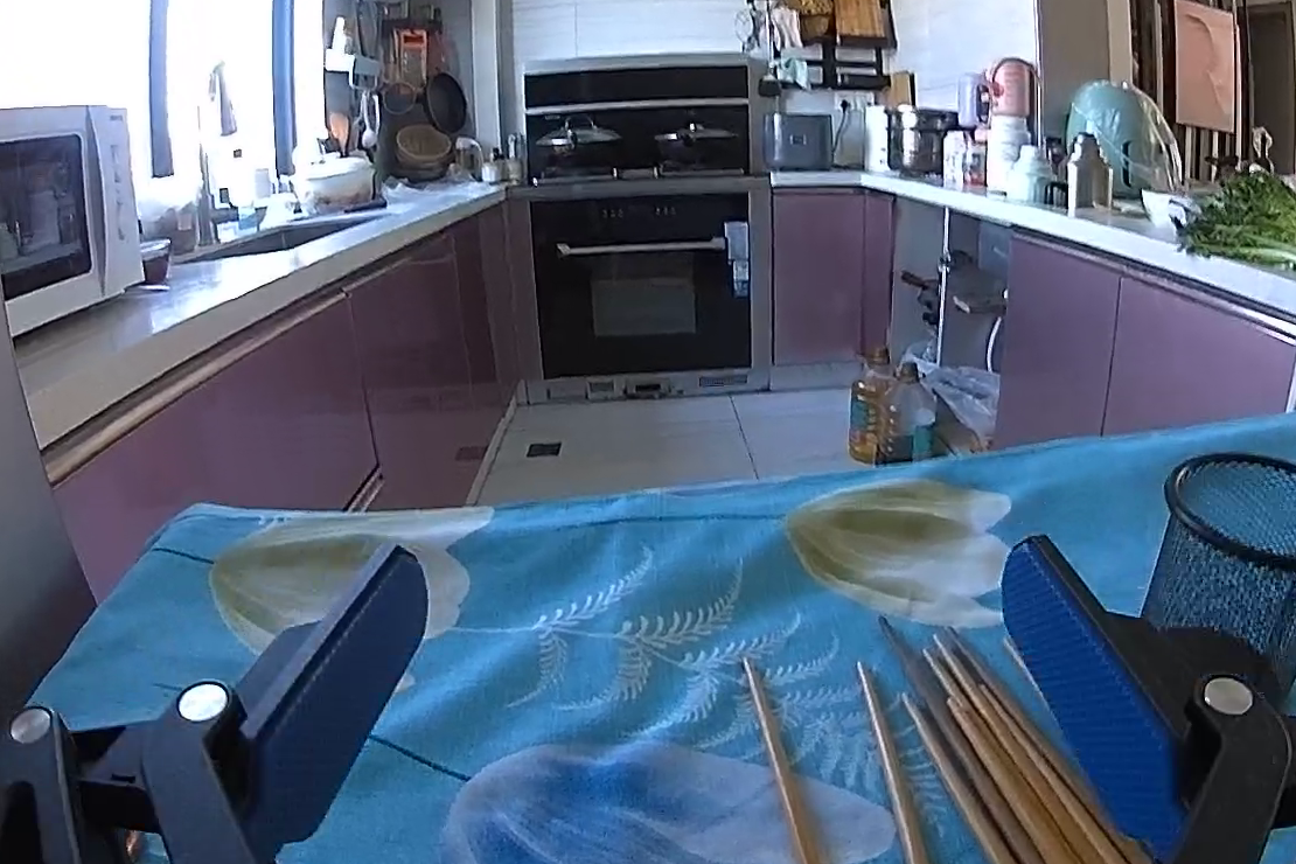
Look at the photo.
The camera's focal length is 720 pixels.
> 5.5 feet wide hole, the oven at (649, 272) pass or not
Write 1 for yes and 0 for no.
1
